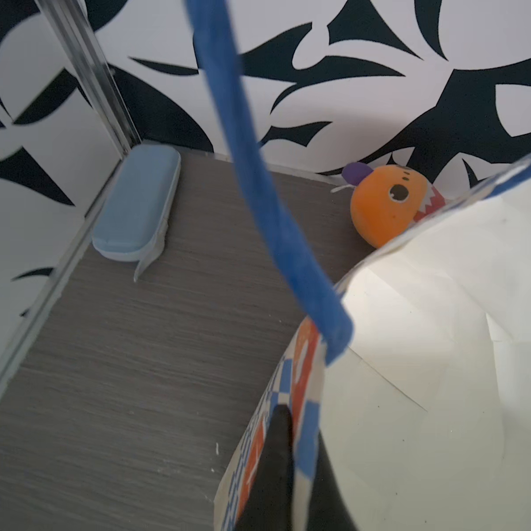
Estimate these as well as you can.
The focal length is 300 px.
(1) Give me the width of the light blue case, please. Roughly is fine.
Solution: The real-world width of the light blue case is close to 87 mm.
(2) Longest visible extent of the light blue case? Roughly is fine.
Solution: The estimated length of the light blue case is 182 mm.
